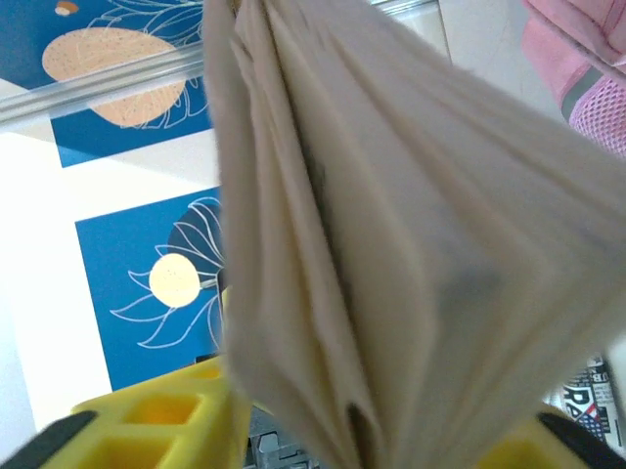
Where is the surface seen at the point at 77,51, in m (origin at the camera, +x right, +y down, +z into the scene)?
(-0.381, -0.300, 0.621)

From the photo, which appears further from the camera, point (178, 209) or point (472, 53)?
point (178, 209)

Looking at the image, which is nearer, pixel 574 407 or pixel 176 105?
pixel 574 407

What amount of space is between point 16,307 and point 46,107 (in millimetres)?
407

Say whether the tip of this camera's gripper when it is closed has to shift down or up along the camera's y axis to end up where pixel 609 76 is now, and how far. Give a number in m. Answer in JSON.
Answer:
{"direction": "up", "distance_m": 0.113}

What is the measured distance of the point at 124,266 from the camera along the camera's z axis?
740 millimetres

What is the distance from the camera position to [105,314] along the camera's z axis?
2.464 ft

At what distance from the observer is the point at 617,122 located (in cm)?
20.7

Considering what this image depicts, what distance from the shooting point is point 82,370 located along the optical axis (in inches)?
30.19

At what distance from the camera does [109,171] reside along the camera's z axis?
29.02 inches

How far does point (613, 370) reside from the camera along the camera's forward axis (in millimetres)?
338

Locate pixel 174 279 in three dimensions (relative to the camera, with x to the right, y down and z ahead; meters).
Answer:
(-0.258, 0.086, 0.726)

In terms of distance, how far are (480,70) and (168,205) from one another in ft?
1.847

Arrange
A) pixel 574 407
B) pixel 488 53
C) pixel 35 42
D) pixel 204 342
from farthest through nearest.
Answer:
pixel 204 342 > pixel 35 42 > pixel 488 53 > pixel 574 407

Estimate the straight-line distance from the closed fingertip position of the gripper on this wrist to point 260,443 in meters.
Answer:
0.076

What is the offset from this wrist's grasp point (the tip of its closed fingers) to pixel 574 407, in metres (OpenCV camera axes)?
(0.243, 0.127, 0.259)

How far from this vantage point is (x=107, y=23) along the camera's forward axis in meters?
0.572

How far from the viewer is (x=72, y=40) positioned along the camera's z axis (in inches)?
23.27

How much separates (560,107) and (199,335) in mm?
667

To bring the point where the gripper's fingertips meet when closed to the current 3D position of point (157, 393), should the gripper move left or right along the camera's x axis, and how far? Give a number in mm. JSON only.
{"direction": "left", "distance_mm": 30}

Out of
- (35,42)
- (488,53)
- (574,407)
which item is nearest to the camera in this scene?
(574,407)

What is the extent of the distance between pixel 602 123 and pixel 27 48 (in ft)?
2.454

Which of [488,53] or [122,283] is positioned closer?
[488,53]

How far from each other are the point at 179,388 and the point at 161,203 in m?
0.707

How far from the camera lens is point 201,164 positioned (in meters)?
0.713

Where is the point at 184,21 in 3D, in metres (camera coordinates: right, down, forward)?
(-0.202, -0.340, 0.608)

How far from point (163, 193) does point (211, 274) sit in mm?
177
